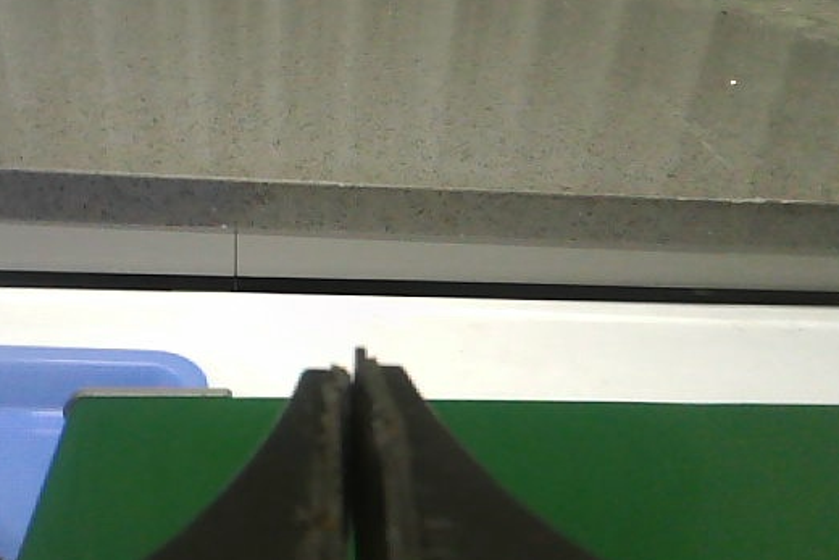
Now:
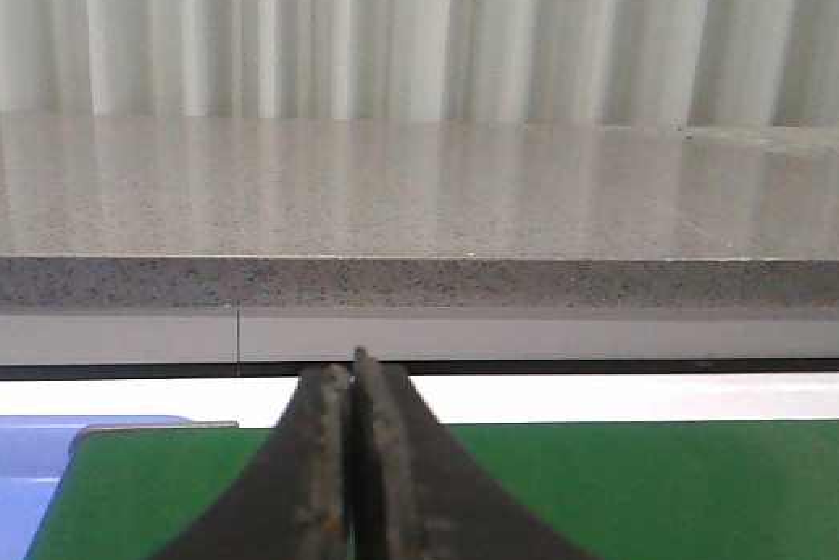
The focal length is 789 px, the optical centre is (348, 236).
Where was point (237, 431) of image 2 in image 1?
[231, 403]
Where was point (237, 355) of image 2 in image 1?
[235, 270]
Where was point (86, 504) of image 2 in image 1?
[81, 485]
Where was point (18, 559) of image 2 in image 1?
[20, 500]
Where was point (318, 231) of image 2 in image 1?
[320, 145]
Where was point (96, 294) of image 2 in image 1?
[89, 209]
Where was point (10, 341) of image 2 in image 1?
[5, 249]
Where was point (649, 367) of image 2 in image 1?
[646, 296]
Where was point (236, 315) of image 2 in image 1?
[233, 233]
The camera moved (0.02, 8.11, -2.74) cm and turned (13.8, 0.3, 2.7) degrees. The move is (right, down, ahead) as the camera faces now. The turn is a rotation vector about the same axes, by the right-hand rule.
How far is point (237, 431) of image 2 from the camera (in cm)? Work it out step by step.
Same point in image 1: (231, 403)
Lens distortion: small
Corrected for the turn = (231, 403) rotated by (-13.8, -0.3, -2.7) degrees = (230, 623)
Disparity in y = 623 - 431 = 192 px
Pixels from centre = 623 - 236 = 387 px
Depth = (focal length * move down - pixels from centre * move ahead) / disparity = (789 * 8.11 - 387 * (-2.74)) / 192 = (6398.79 - (-1060.38)) / 192 = 7459.17 / 192 = 38.8 cm
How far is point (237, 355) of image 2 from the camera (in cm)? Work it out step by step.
Same point in image 1: (235, 270)
Lens distortion: small
Corrected for the turn = (235, 270) rotated by (-13.8, -0.3, -2.7) degrees = (232, 472)
Disparity in y = 472 - 355 = 117 px
Pixels from centre = 472 - 236 = 236 px
Depth = (focal length * move down - pixels from centre * move ahead) / disparity = (789 * 8.11 - 236 * (-2.74)) / 117 = (6398.79 - (-646.64)) / 117 = 7045.43 / 117 = 60.2 cm
